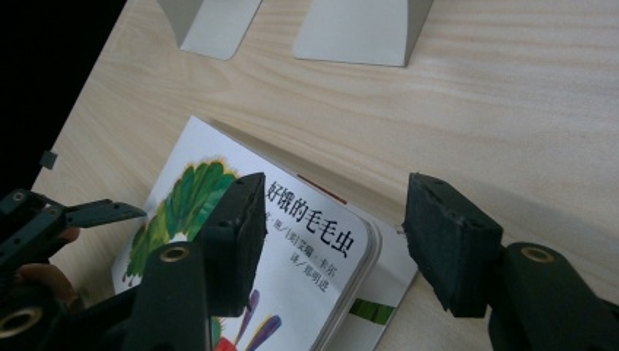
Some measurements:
how far away is point (257, 193) from the camera in this shot
=> 3.5 in
Let me know whether point (396, 212) is farther from the camera than 10 in.
=> No
Looking at this photo, is point (594, 41) or point (259, 132) farther from where the picture was taken?
=> Point (259, 132)
What distance separates point (396, 212) from point (257, 193)?
=> 3.1 in
Find the distance between point (126, 35) and the camera.
=> 15.1 in
Estimate depth: point (342, 15).
=> 7.6 in
Estimate the distance from the camera to point (196, 268).
=> 2.4 in
